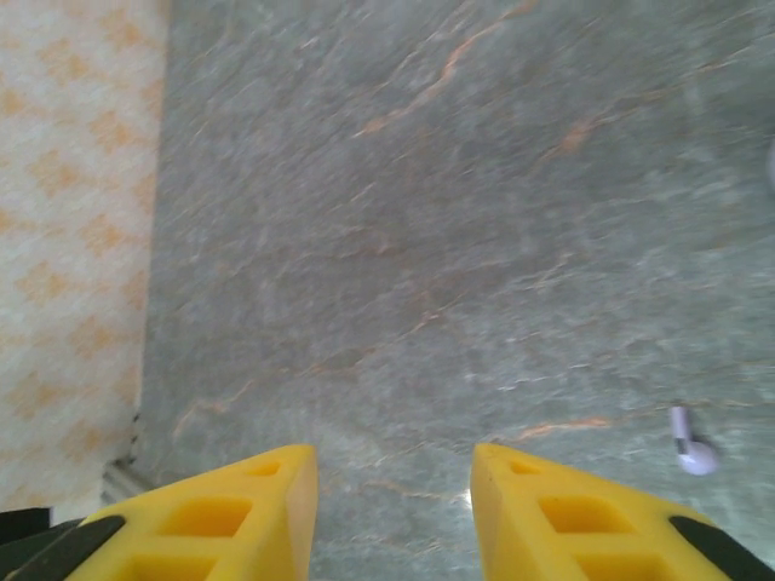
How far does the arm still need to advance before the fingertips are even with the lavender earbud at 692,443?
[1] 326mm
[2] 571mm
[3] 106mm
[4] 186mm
3
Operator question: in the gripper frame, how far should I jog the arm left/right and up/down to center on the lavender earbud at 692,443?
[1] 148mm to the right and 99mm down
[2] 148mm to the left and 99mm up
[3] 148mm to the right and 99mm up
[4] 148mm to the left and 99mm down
1
